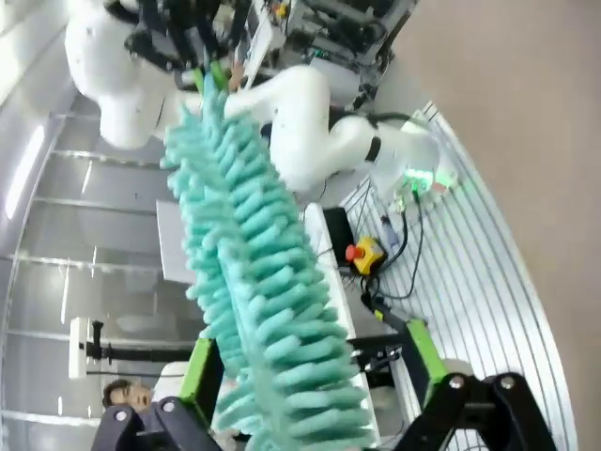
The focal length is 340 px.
### Give the depth of pixel 336,50 relative to the camera.
About 2.01m from the camera.

### Which of these two is further from the camera: pixel 234,256, pixel 151,296?
Farther: pixel 151,296

### please estimate depth for pixel 152,312
Roughly 2.59m from the viewpoint.

